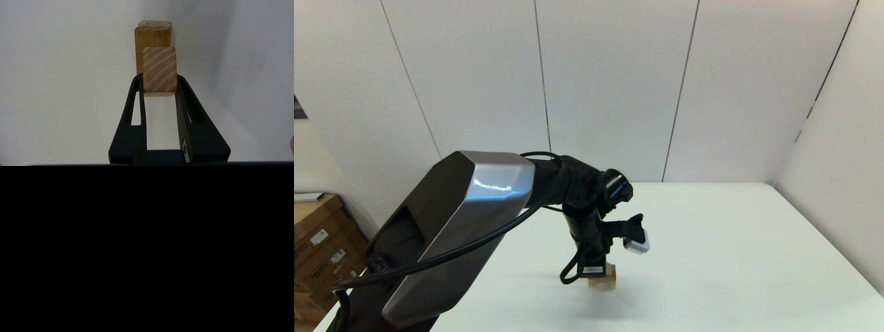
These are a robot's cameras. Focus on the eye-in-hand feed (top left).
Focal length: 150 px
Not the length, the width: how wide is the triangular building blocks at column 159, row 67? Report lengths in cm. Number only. 2.2
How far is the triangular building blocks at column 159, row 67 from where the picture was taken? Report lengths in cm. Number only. 10.0
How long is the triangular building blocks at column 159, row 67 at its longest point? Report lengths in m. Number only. 0.032
